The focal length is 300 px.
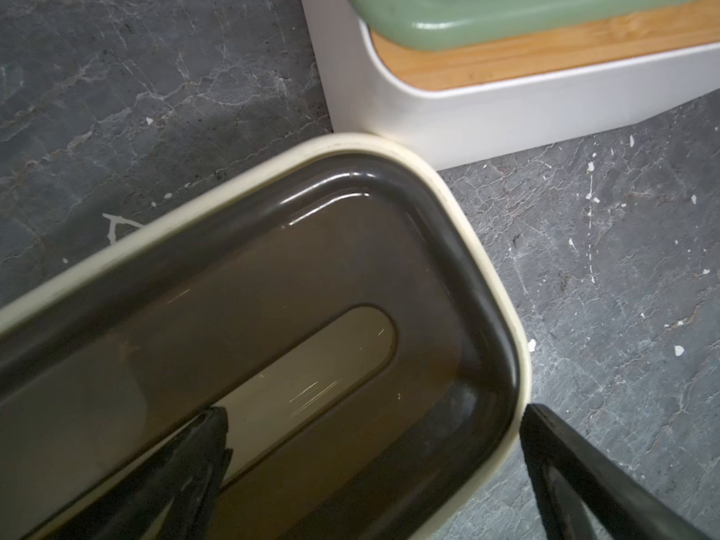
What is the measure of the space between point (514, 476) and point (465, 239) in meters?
0.15

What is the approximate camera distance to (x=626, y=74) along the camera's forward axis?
0.09 meters

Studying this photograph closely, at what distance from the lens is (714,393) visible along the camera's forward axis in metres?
0.19

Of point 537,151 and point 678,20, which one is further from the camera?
point 537,151

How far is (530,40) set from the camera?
7.2 cm

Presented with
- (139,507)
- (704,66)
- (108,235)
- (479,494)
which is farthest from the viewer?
(479,494)

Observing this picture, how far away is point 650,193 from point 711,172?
0.06 metres

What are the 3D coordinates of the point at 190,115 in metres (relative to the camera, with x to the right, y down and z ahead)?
(-0.082, -0.071, 0.150)

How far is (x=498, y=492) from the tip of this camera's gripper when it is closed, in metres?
0.13

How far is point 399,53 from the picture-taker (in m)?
0.07

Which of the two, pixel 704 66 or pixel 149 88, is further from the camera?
pixel 149 88

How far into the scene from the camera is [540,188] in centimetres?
17.5

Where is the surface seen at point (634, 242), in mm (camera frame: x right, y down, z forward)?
(178, -17, 184)

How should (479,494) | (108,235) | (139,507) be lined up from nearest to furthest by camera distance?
(139,507), (108,235), (479,494)

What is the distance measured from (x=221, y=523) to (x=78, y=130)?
16.9cm

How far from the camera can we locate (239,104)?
152 millimetres

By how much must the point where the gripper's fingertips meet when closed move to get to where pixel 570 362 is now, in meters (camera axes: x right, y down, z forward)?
(0.122, 0.005, 0.081)

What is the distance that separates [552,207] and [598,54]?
0.12 m

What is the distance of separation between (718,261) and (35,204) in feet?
1.30

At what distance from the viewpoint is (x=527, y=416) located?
92 millimetres

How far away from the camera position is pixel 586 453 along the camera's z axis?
68 mm

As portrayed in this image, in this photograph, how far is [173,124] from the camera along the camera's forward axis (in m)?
0.15

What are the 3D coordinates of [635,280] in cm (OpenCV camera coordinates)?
(17.7, 0.6, 18.4)

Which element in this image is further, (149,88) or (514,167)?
(514,167)

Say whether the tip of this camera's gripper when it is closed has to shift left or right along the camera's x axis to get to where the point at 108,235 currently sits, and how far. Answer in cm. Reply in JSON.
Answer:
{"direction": "left", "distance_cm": 12.1}

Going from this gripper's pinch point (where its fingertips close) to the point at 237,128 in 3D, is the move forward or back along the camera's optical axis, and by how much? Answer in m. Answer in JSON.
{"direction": "forward", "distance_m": 0.056}

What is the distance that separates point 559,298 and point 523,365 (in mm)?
111
